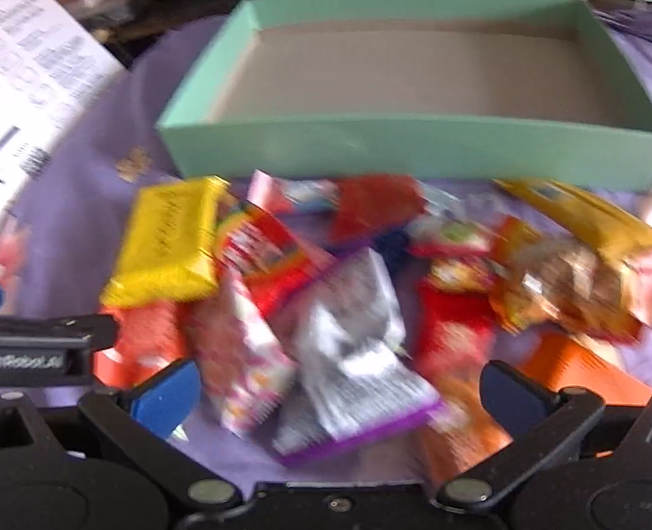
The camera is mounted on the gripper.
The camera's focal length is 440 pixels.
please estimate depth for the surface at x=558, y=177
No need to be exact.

Approximately 27 centimeters

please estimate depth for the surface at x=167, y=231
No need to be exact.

Approximately 27 centimeters

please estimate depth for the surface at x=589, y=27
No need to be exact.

Approximately 34 centimeters

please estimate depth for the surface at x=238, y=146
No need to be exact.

Approximately 30 centimeters

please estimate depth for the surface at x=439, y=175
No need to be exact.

Approximately 30 centimeters

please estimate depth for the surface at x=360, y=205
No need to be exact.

Approximately 26 centimeters

